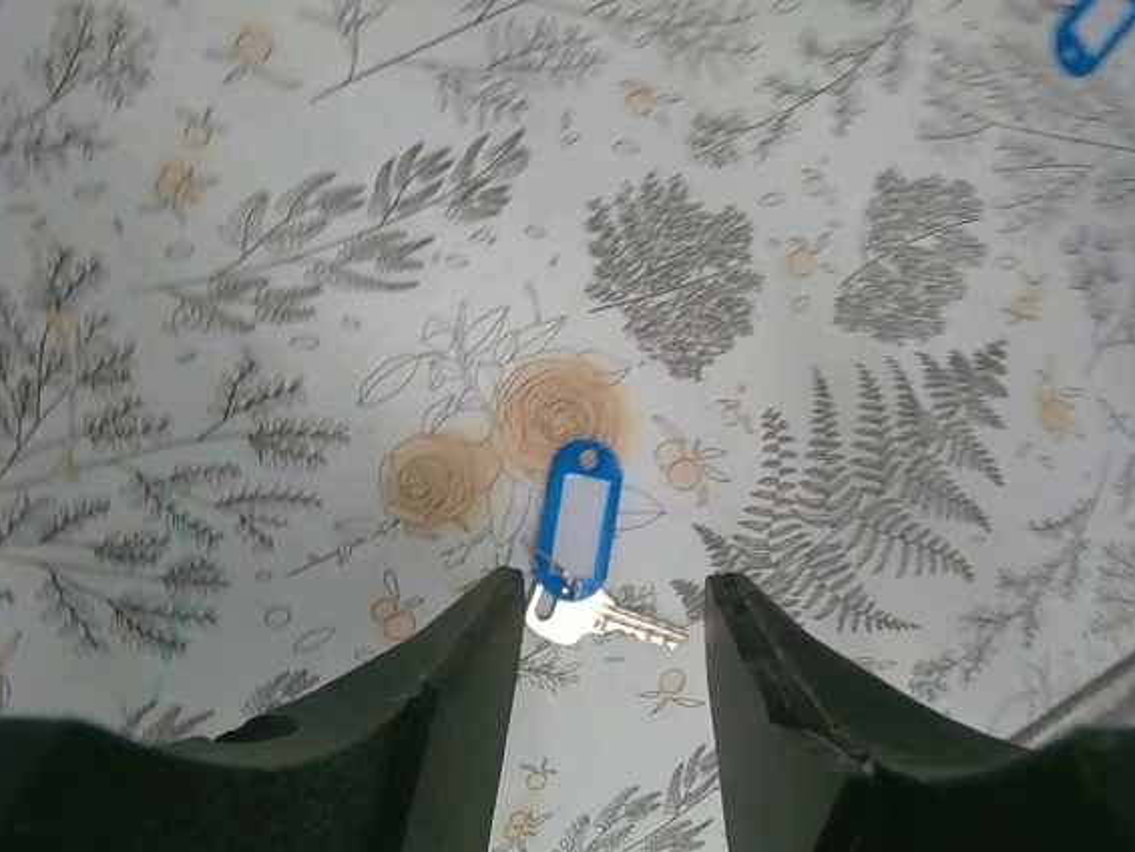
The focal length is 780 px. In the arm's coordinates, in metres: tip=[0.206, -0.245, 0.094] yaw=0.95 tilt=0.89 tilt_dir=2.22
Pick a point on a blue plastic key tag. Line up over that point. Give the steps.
Blue plastic key tag: at (581, 497)
Going straight down, the gripper lands at: (511, 544)
Error right in the picture: about 0.021 m
Error up in the picture: about 0.014 m
Picture right, in the arm's axes = (cos(yaw), sin(yaw)) = (cos(0.95), sin(0.95)) = (0.582, 0.813)
Picture up, in the arm's axes = (-sin(yaw), cos(yaw)) = (-0.813, 0.582)
Move = error right * picture right + error up * picture up = 0.021 * (0.582, 0.813) + 0.014 * (-0.813, 0.582) = (0.001, 0.025) m
Goal = tip + move = (0.206, -0.245) + (0.001, 0.025) = (0.207, -0.220) m
Distance to move = sqrt(0.001^2 + 0.025^2) = 0.025 m
Lined up already (within 0.02 m)? 0.025 >= 0.02, so no
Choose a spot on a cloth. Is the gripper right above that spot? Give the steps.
Cloth: at (858, 270)
Going straight down, the gripper lands at: (511, 544)
Error right in the picture: about 0.119 m
Error up in the picture: about 0.090 m
Picture right, in the arm's axes = (cos(yaw), sin(yaw)) = (cos(0.95), sin(0.95)) = (0.582, 0.813)
Picture up, in the arm's axes = (-sin(yaw), cos(yaw)) = (-0.813, 0.582)
Move = error right * picture right + error up * picture up = 0.119 * (0.582, 0.813) + 0.090 * (-0.813, 0.582) = (-0.004, 0.149) m
Goal = tip + move = (0.206, -0.245) + (-0.004, 0.149) = (0.202, -0.096) m
Distance to move = sqrt((-0.004)^2 + 0.149^2) = 0.149 m
Lined up (within 0.02 m)? 0.149 >= 0.02, so no
